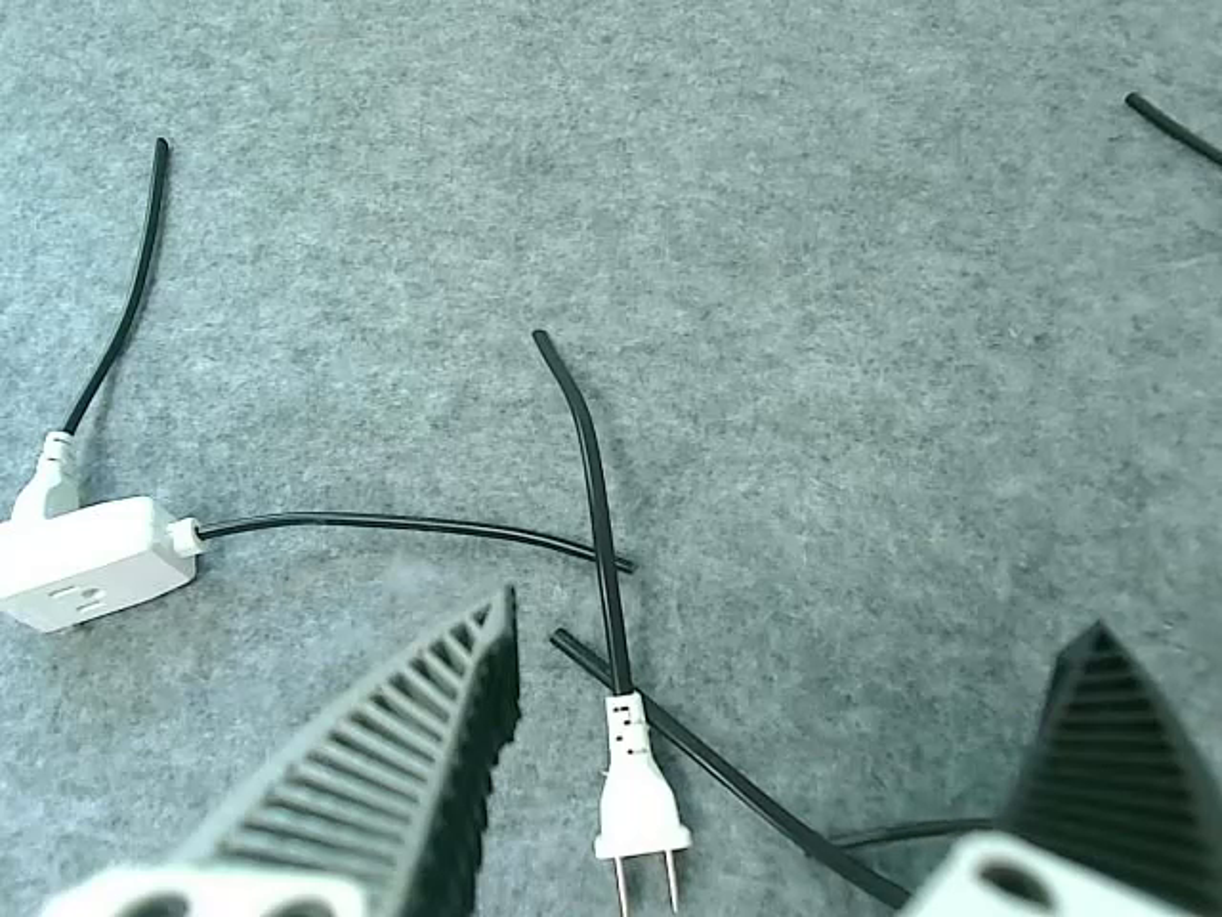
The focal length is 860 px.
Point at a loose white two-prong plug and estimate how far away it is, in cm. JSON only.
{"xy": [638, 812], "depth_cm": 21.4}
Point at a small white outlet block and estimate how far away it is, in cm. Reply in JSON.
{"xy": [77, 562], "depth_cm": 23.1}
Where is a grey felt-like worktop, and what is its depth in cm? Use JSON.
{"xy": [862, 230], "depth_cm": 29.0}
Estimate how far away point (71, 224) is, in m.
0.312
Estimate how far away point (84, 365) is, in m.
0.289
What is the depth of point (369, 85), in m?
0.329
